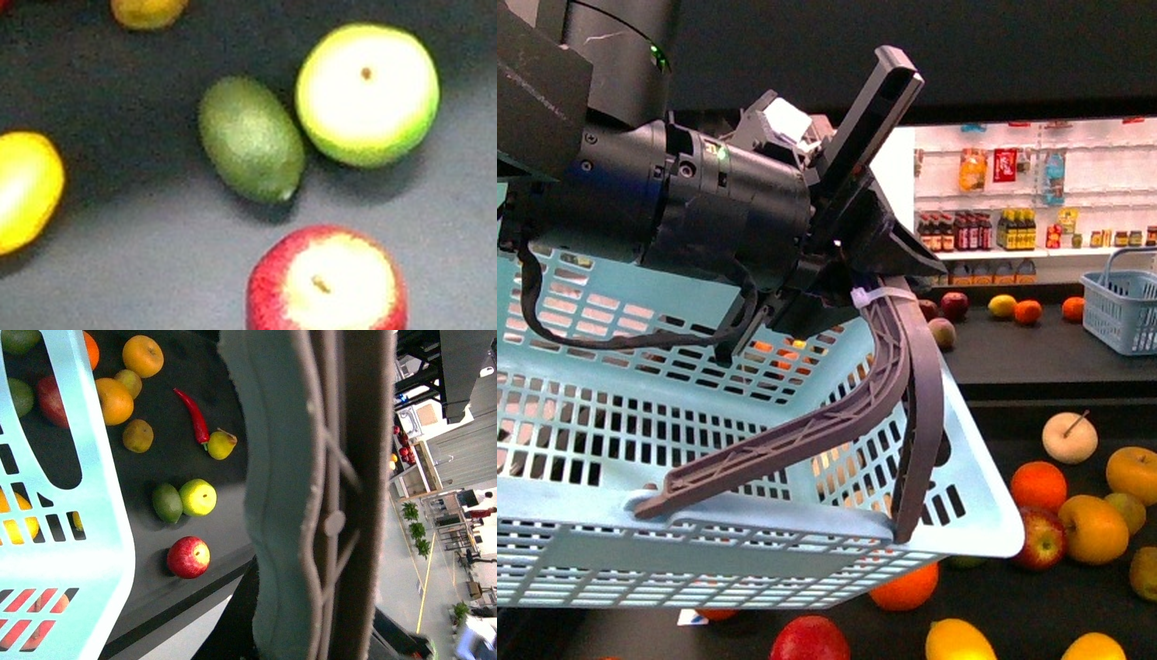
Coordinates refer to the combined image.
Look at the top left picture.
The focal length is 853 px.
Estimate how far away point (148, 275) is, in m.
0.51
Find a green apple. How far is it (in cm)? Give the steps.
Pixel: (368, 94)
Opposite edges: (298, 78), (437, 113)
Size in the image = √((437 - 298)² + (113 - 78)²) = 143 px
Physical size ≈ 8.4 cm
Distance = focal length × physical size / size in the image = 853 × 8.4 / 143 = 50.1 cm
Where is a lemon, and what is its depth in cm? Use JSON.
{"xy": [7, 194], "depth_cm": 50.4}
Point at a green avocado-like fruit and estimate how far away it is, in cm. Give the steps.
Pixel: (250, 137)
Opposite edges: (212, 83), (290, 200)
Size in the image = √((290 - 212)² + (200 - 83)²) = 141 px
Physical size ≈ 8.7 cm
Distance = focal length × physical size / size in the image = 853 × 8.7 / 141 = 52.6 cm
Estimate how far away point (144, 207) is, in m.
0.53
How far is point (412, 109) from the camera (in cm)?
49.3
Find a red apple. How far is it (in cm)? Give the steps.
Pixel: (327, 307)
Opposite edges: (246, 308), (406, 308)
Size in the image = 406 - 246 = 160 px
Physical size ≈ 7.9 cm
Distance = focal length × physical size / size in the image = 853 × 7.9 / 160 = 42.1 cm
